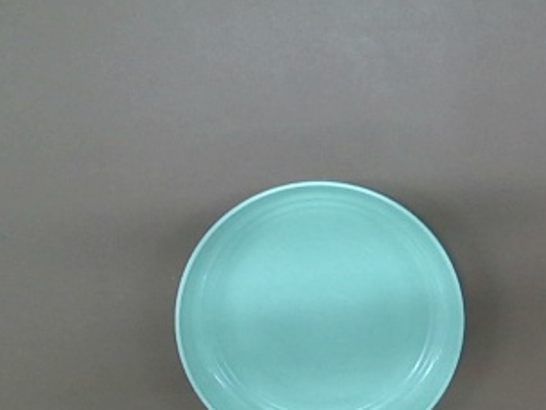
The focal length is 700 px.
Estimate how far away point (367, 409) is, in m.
0.507
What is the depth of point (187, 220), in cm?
49.1
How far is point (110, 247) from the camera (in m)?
0.492
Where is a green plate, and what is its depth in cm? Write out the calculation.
Pixel: (320, 301)
Edge pixels: (176, 320), (462, 320)
Size in pixels = 462 − 176 = 286 px
Physical size ≈ 19.7 cm
Distance = focal length × physical size ÷ size in pixels = 700 × 19.7 ÷ 286 = 48.2 cm
